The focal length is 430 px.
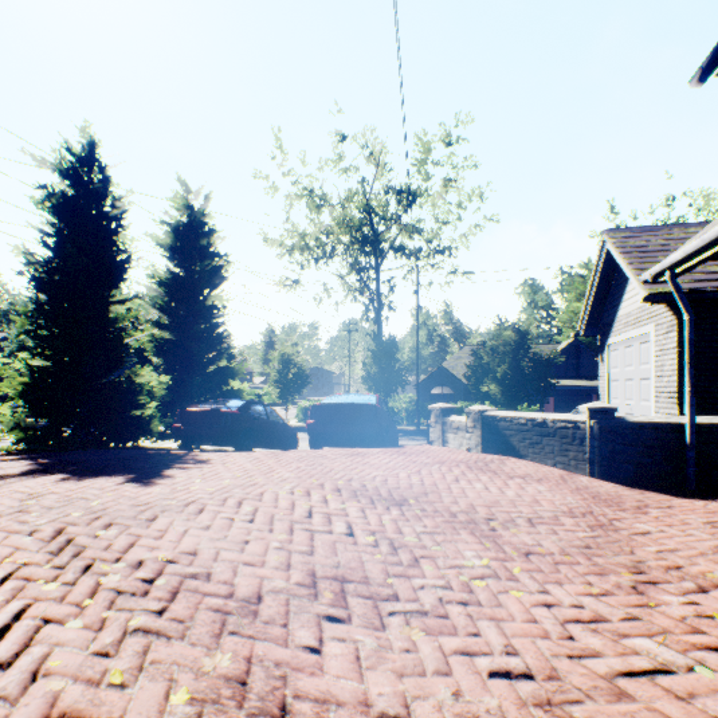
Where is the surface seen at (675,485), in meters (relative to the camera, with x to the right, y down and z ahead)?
(4.72, 1.90, 6.20)

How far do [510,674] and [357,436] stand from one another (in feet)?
25.7

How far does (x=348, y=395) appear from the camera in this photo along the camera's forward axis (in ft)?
36.6

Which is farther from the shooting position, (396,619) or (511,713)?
(396,619)

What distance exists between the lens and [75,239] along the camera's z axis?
47.1ft

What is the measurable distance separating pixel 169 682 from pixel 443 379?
41.7 meters

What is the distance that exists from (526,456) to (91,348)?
12916mm

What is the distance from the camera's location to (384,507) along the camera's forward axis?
4695 millimetres

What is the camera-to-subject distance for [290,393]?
33483 mm

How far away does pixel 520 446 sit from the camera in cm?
762

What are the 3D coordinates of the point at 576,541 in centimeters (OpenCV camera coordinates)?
(207, 174, 394)

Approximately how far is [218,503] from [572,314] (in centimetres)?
7930

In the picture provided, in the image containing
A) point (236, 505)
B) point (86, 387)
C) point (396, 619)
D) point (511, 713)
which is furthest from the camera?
point (86, 387)

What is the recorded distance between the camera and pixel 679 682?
207cm

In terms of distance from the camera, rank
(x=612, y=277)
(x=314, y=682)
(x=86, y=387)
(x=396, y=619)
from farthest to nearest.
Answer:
1. (x=86, y=387)
2. (x=612, y=277)
3. (x=396, y=619)
4. (x=314, y=682)

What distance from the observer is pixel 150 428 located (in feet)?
49.7

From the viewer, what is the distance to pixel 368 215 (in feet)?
112

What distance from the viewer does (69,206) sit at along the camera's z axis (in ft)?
44.5

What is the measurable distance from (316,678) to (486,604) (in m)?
1.29

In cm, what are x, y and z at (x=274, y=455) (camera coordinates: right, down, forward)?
(-163, 190, 828)

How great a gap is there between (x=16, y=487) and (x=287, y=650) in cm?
530

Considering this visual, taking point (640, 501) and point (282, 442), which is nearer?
point (640, 501)

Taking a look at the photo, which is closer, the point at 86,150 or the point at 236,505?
the point at 236,505
